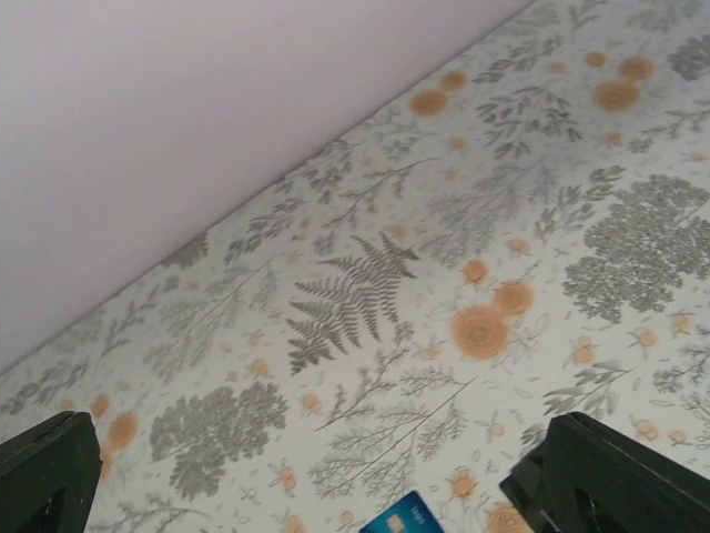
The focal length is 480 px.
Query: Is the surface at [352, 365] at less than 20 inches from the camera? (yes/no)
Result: yes
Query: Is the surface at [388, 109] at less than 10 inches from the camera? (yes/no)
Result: no
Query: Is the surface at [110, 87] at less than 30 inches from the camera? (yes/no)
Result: yes
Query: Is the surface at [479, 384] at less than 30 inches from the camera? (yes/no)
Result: yes
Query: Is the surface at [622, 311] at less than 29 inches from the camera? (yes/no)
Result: yes
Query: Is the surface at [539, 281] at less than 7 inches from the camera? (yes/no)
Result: no
